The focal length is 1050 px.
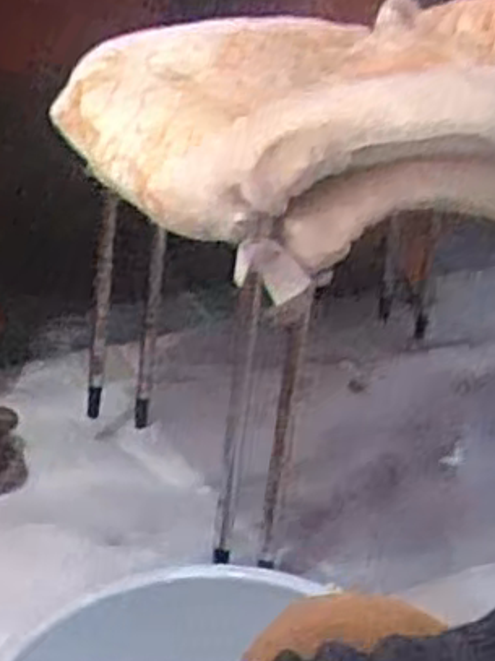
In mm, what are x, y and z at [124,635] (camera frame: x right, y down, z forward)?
(-107, 264, 884)

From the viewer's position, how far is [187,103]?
40.91 inches

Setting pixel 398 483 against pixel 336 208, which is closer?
pixel 336 208

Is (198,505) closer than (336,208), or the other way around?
(336,208)

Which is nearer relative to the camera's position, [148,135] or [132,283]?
[148,135]

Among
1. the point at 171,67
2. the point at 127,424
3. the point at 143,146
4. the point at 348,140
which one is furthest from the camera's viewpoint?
the point at 127,424

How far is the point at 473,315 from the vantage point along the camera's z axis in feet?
5.303

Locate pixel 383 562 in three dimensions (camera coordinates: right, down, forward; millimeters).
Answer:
(154, 260, 1164)

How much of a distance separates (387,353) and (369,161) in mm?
681

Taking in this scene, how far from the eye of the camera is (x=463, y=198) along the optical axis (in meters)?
0.990

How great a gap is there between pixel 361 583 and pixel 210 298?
0.501 m

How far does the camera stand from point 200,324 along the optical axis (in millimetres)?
1510

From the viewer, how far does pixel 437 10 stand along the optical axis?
1.195 meters

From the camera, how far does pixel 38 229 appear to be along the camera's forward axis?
1.413 m

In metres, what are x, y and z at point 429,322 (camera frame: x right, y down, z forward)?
(0.269, -0.010, 1.581)

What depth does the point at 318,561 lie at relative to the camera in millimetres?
1151

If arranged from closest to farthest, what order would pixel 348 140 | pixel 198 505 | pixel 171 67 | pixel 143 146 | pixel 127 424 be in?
pixel 348 140, pixel 143 146, pixel 171 67, pixel 198 505, pixel 127 424

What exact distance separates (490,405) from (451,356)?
0.170 m

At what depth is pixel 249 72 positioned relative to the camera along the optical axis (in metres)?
1.095

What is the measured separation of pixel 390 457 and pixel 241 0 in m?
0.575

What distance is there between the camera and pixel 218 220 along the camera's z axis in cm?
90.4

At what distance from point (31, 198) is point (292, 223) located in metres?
0.577

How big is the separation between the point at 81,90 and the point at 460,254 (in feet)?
2.289
